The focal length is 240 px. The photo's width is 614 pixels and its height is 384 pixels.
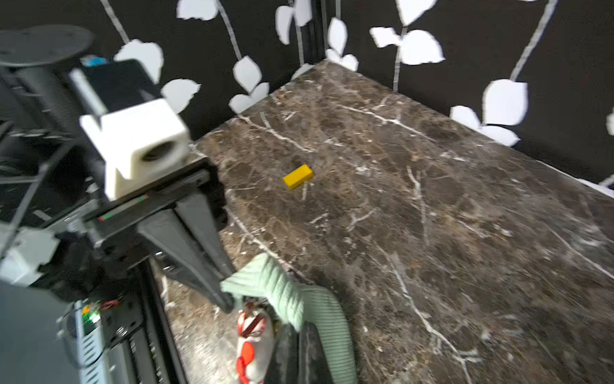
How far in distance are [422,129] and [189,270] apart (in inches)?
21.98

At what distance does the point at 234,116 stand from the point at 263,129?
119mm

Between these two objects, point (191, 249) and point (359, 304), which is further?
point (359, 304)

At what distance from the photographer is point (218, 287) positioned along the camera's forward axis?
0.151 meters

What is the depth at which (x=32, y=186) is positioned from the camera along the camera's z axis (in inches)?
6.76

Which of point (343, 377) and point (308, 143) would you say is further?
point (308, 143)

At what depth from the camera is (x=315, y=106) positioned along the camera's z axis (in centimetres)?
66.5

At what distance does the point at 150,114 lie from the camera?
10.5 cm

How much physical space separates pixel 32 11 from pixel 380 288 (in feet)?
2.430

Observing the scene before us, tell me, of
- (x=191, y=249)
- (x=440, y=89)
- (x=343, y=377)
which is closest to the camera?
(x=191, y=249)

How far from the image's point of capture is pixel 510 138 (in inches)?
19.52

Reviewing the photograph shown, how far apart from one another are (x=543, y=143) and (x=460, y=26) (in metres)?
0.250

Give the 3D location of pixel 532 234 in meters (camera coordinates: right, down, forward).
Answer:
(0.363, 0.063, 0.401)

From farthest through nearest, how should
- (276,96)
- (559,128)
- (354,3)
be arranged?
1. (276,96)
2. (354,3)
3. (559,128)

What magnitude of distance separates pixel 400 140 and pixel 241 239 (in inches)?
15.95

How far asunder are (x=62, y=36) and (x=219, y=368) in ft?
1.323

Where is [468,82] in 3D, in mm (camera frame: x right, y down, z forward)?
(325, -207, 504)

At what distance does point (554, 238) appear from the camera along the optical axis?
394 mm

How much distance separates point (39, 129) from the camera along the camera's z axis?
0.150 meters

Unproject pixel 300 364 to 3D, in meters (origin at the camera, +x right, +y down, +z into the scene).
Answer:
(-0.002, 0.052, 0.076)

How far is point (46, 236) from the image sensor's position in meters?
0.329

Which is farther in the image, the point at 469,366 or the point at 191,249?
the point at 469,366

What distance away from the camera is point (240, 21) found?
0.611 m
